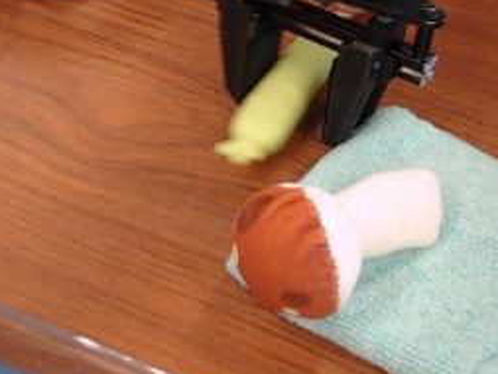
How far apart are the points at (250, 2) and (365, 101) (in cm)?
5.8
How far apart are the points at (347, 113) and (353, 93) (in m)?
0.01
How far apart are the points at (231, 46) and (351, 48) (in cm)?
5.6
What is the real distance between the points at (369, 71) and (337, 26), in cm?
2.4
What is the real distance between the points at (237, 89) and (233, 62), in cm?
1.3
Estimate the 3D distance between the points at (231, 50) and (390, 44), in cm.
6.9
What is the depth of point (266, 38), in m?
0.49
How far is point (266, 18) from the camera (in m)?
0.47
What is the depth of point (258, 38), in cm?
48.2
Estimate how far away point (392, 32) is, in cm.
44.4
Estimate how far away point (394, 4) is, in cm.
43.9
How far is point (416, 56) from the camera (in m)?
0.44
